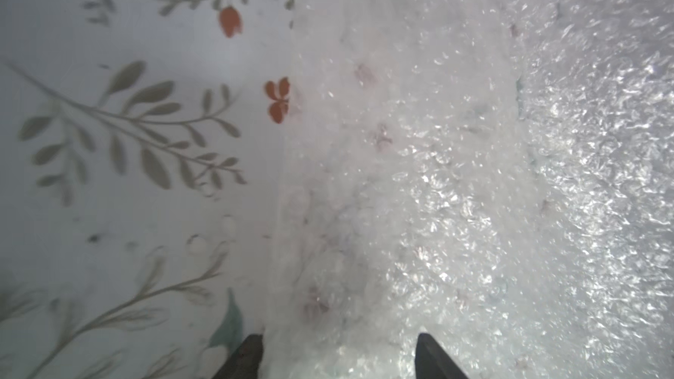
The bubble wrap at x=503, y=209 is located 10.5 centimetres from the end effector's fingertips.
